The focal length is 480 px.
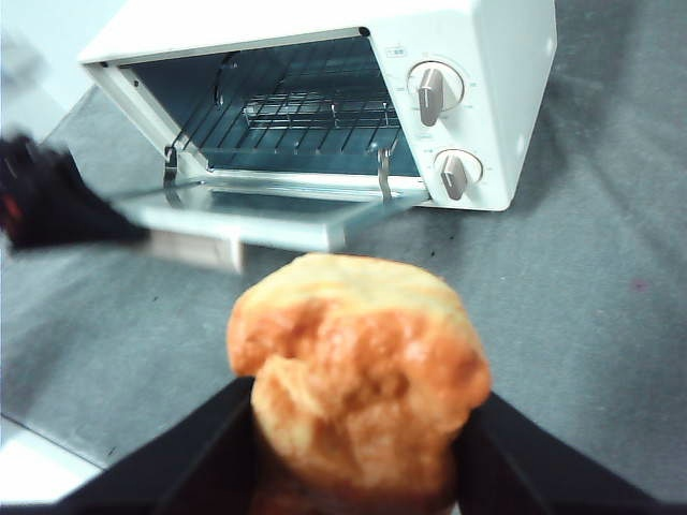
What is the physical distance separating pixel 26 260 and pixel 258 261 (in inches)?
14.85

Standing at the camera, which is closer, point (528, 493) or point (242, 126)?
point (528, 493)

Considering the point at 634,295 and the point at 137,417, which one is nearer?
the point at 634,295

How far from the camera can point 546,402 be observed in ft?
1.061

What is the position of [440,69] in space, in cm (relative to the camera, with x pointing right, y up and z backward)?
(5.4, 11.4, -29.5)

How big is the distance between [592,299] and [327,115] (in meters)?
0.350

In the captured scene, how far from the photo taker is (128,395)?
0.456 meters

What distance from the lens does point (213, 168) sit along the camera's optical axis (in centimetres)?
53.3

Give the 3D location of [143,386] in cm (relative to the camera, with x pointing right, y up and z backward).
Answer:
(-19.5, -12.3, -45.5)

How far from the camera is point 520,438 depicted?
0.081 meters

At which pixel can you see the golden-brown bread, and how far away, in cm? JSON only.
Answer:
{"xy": [354, 366], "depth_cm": 8.1}

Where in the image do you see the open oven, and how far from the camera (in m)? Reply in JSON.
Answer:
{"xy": [494, 64], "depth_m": 0.300}

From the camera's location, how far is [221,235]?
33.4 centimetres

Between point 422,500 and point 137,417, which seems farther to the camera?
point 137,417

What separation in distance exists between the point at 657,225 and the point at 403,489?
0.362 metres

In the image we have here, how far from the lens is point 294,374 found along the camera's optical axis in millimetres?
86

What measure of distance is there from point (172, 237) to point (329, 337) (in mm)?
287

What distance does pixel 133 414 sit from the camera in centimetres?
44.1

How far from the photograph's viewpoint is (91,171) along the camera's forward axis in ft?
2.397
